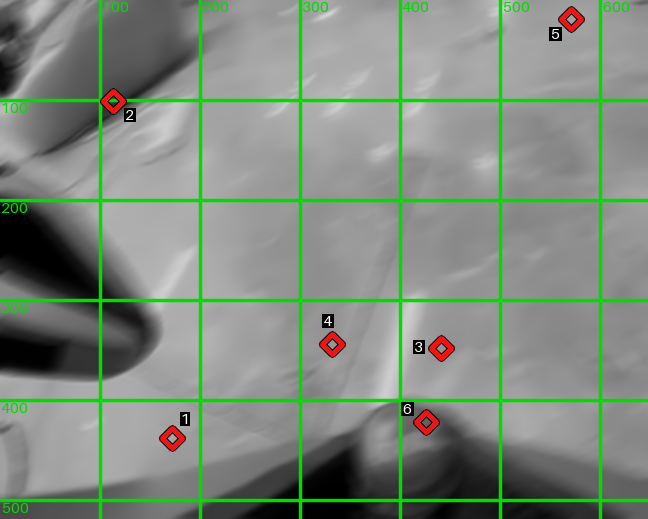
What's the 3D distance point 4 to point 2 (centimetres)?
121.3
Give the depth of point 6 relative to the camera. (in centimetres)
9.4
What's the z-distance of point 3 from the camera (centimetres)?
31.1
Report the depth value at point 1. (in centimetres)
34.5
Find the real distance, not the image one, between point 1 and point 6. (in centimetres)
34.7
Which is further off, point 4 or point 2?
point 2
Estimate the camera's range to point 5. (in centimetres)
74.4
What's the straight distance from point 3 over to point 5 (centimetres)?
110.5
